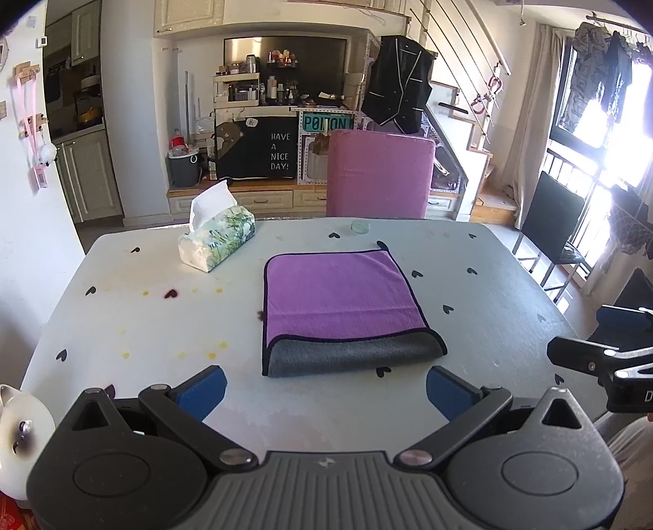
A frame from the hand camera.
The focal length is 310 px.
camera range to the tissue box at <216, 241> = 58.9 cm
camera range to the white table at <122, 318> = 49.0 cm
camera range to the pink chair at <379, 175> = 192.9 cm
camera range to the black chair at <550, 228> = 147.6 cm
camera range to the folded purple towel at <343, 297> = 57.6 cm
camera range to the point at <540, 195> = 149.0 cm
